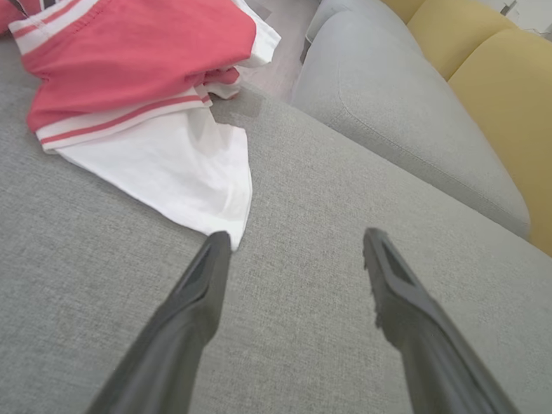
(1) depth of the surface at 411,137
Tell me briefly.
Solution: Close to 663 millimeters.
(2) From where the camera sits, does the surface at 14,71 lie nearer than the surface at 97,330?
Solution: No.
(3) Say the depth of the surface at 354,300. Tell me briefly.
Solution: About 233 millimeters.
